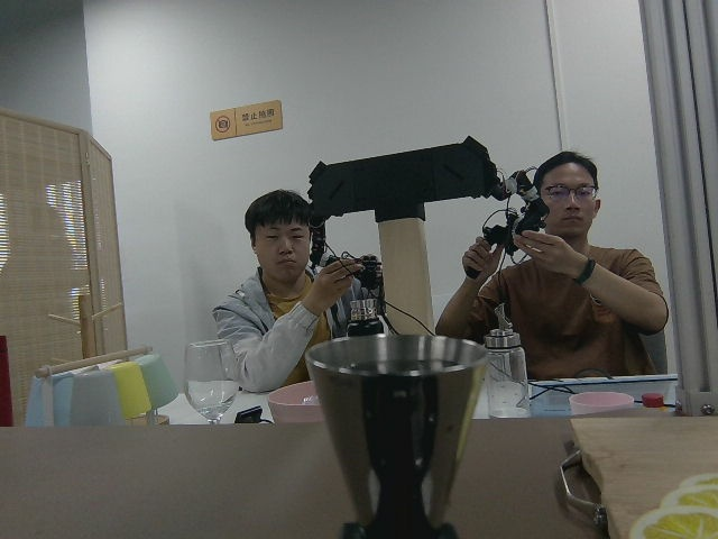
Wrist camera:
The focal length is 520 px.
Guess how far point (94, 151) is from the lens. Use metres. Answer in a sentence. The distance from the camera to point (94, 151) comes out to 2.07 metres.
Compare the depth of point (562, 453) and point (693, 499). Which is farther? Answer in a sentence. When point (562, 453) and point (693, 499) are compared by camera distance, the farther is point (562, 453).
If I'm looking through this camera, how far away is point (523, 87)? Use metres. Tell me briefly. Along the camera's viewing axis, point (523, 87) is 2.34 metres out.
